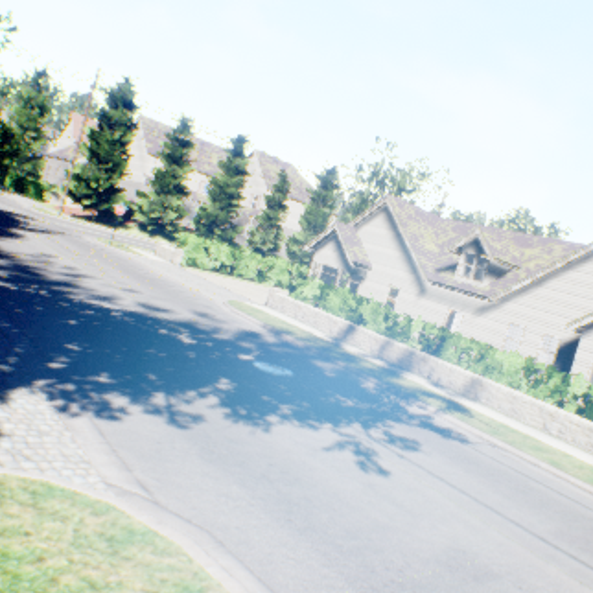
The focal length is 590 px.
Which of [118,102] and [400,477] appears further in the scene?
[118,102]

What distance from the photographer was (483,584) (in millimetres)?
6332

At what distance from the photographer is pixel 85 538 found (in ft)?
17.6

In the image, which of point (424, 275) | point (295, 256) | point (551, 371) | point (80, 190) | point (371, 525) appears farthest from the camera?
point (295, 256)

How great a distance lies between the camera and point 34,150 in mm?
78738

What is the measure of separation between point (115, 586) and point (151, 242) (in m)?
47.4

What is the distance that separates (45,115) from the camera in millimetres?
79522

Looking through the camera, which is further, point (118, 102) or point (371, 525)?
point (118, 102)

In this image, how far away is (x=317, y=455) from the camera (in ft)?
30.2

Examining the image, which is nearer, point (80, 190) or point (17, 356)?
point (17, 356)

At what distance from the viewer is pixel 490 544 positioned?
747 centimetres

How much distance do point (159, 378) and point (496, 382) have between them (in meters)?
11.1

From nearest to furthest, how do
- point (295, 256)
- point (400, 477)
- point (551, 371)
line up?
point (400, 477) → point (551, 371) → point (295, 256)

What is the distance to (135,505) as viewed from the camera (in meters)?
6.33

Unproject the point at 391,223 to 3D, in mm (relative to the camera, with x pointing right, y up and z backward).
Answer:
(6125, 4522, -36465)

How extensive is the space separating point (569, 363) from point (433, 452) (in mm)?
17407

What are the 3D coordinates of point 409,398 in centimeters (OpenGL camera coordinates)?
(309, -273, -1535)

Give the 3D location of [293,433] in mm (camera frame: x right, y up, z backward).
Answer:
(18, -2325, -10002)

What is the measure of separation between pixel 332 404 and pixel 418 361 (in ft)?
25.5

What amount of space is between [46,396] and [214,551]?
4.17 m

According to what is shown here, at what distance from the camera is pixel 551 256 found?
31.0m

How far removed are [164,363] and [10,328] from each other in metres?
2.82

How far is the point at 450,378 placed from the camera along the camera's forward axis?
1858 centimetres
